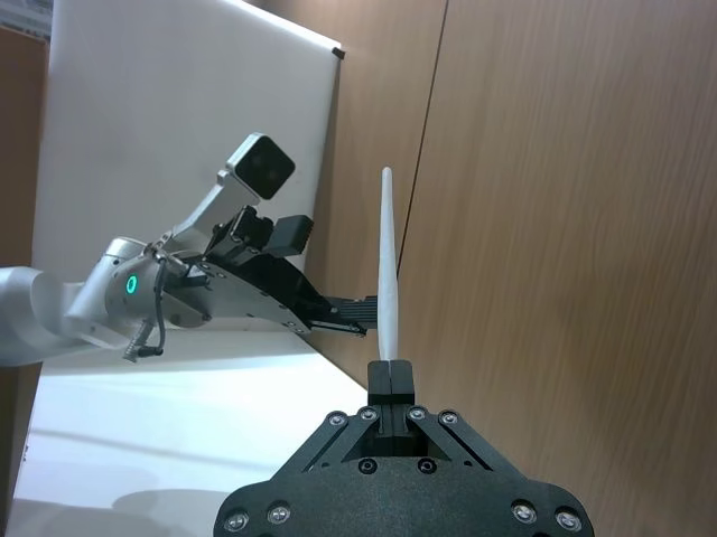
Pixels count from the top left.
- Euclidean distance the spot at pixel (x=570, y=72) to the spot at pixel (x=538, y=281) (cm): 25.0
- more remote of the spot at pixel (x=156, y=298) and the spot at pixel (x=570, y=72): spot at pixel (x=570, y=72)
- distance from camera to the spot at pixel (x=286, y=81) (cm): 94.7
